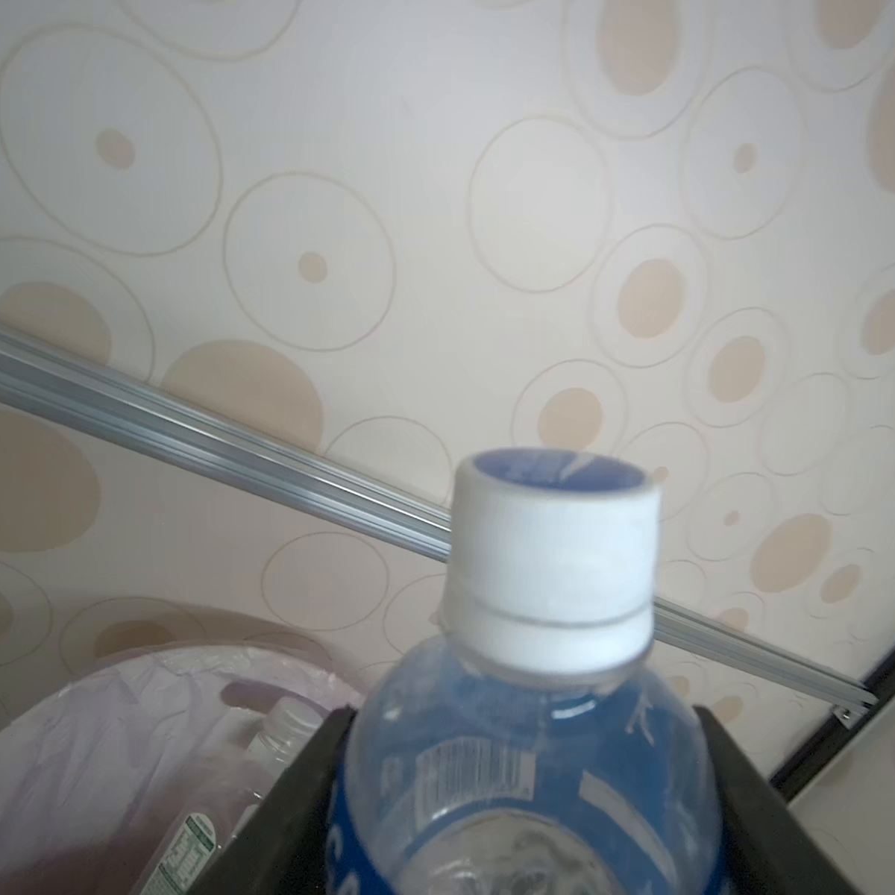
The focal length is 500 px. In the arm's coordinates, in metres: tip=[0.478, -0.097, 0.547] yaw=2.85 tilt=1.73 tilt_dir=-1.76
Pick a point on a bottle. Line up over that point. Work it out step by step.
Bottle: pixel (221, 806)
Where the gripper would land: (512, 737)
Error right in the image ≈ -0.034 m
Error up in the image ≈ 0.210 m, after correcting for the viewing angle (in raw pixels, the point is below the landing spot)
Image right, in the arm's axes = (cos(yaw), sin(yaw)) = (cos(2.85), sin(2.85)) = (-0.958, 0.287)
Image up, in the arm's axes = (-sin(yaw), cos(yaw)) = (-0.287, -0.958)
Move = error right · image right + error up · image up = -0.034 · (-0.958, 0.287) + 0.210 · (-0.287, -0.958) = (-0.028, -0.211) m
Target = tip + move = (0.478, -0.097) + (-0.028, -0.211) = (0.450, -0.308) m
Length of the move = √((-0.028)² + (-0.211)²) = 0.213 m
Lined up already (within 0.02 m)? 0.213 ≥ 0.02, so no
